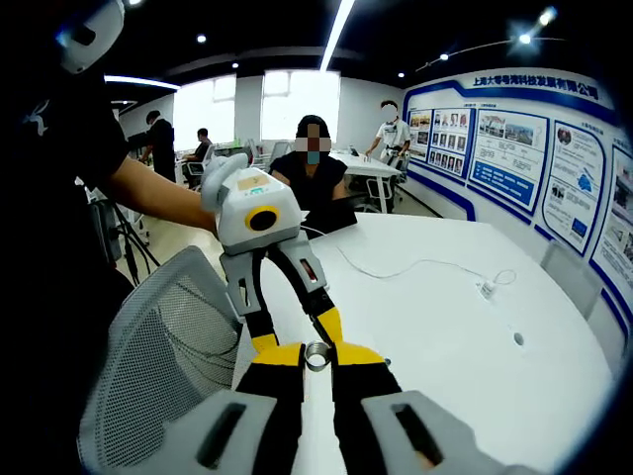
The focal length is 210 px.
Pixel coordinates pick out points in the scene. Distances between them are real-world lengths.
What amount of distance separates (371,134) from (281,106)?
2.07m

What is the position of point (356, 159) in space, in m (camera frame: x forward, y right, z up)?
(2.602, 0.485, 1.138)

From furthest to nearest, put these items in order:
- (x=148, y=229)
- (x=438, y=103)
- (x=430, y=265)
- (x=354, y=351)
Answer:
(x=438, y=103) → (x=148, y=229) → (x=430, y=265) → (x=354, y=351)

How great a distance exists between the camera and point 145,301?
0.20 m

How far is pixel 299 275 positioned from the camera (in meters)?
0.19

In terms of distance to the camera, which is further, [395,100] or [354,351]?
[395,100]

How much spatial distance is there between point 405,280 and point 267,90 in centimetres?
475.0

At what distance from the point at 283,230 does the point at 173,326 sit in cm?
22.7

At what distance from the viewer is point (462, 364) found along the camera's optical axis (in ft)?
0.87

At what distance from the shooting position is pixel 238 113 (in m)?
3.66

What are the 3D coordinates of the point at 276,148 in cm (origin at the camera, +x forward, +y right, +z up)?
(291.2, -67.2, 147.0)

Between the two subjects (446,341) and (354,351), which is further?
(446,341)

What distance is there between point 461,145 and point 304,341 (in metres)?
3.25

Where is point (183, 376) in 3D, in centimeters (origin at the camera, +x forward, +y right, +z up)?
(21.1, -20.1, -19.4)

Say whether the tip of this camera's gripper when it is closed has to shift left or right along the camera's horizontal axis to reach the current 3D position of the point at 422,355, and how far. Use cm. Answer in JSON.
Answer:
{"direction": "right", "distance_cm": 17.4}

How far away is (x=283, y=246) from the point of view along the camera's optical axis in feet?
0.65

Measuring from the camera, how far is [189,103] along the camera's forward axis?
3.30 metres

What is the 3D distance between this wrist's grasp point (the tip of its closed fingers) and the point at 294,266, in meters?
0.08

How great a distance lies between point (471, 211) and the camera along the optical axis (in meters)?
2.27

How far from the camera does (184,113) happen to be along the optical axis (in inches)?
133.70

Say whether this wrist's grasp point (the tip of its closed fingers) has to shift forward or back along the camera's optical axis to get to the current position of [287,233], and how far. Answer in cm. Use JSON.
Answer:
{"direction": "forward", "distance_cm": 6.6}

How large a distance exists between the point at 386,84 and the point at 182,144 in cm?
494.8

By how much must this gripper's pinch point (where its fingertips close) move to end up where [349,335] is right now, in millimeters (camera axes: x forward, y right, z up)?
(212, 47, -97)

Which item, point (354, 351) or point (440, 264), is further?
point (440, 264)

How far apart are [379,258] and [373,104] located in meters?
4.60

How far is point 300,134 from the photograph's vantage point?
933 millimetres

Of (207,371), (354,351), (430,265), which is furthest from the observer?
(430,265)
